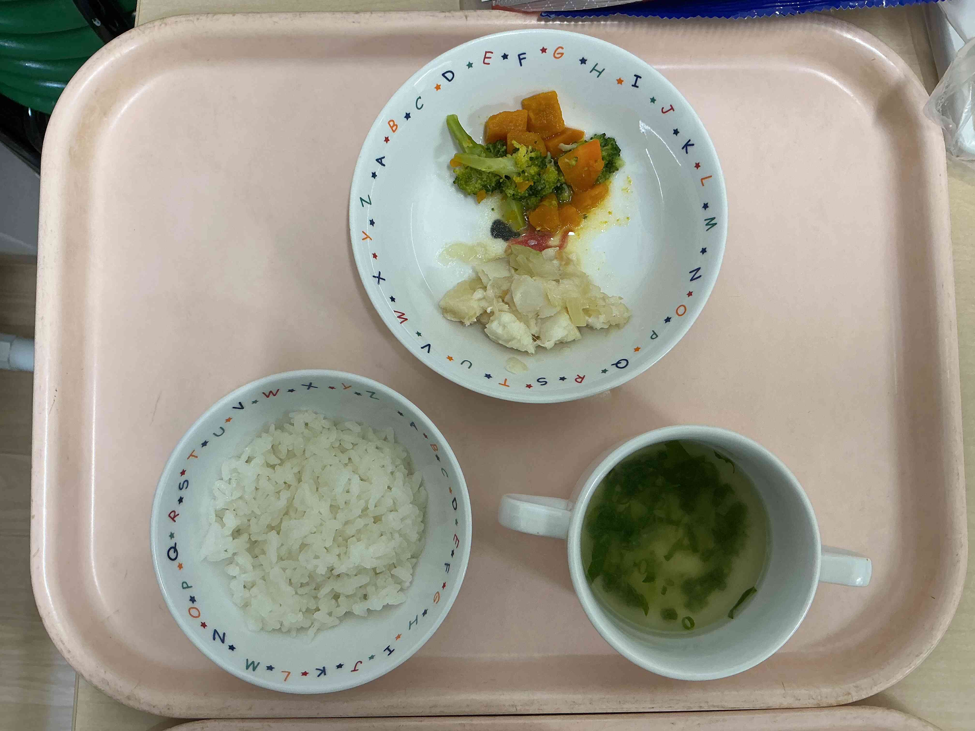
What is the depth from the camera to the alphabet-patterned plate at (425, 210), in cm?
33.6
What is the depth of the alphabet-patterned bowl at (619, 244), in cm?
33.6
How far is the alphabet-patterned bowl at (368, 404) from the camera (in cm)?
32.1
